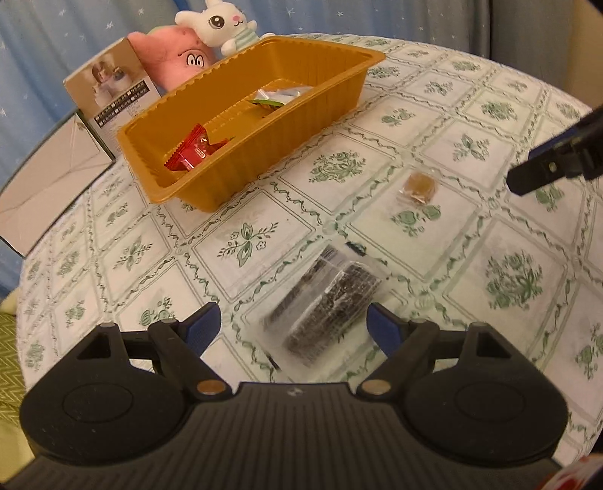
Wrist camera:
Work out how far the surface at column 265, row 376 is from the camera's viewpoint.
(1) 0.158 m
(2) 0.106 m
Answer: (1)
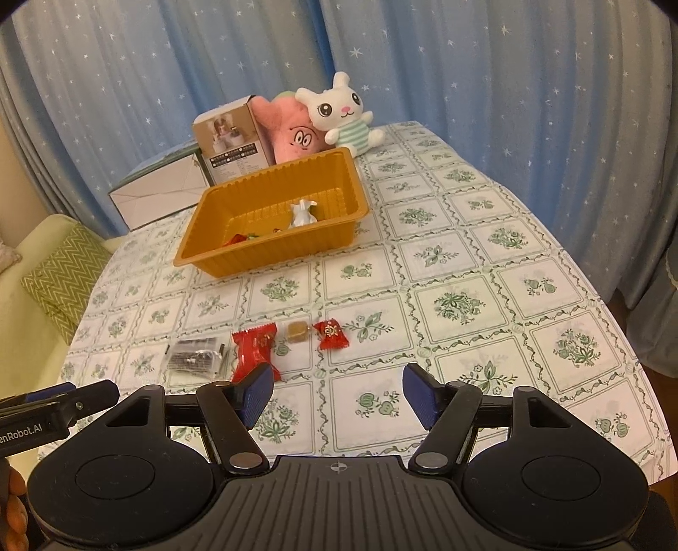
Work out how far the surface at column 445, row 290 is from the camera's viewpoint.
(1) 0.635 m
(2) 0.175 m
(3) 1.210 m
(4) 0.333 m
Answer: (4)
